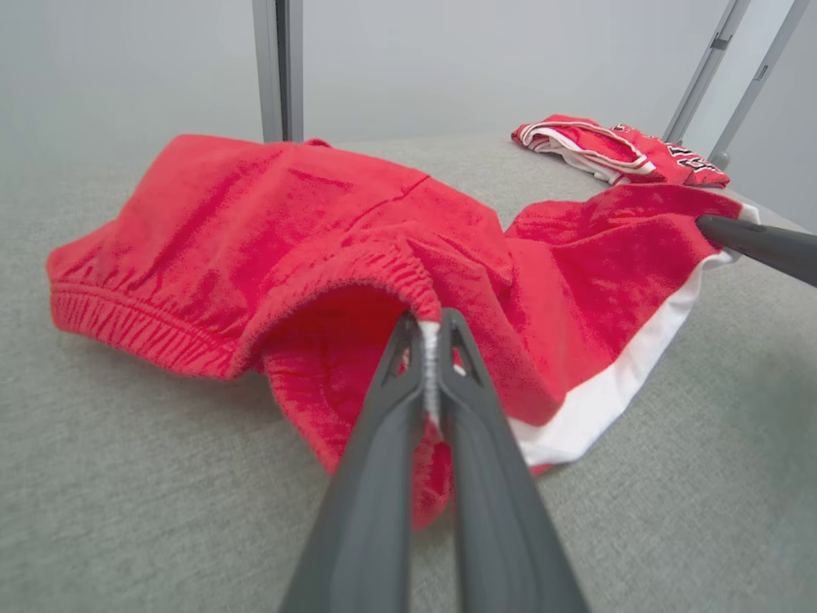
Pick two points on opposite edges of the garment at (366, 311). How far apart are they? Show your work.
Actual size ≈ 27.6 cm
Edges: (47, 272), (663, 348)
Size in pixels = √((663 − 47)² + (348 − 272)²) = 621 px
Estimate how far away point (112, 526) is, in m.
0.126
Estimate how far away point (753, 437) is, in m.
0.208
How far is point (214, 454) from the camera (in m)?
0.149
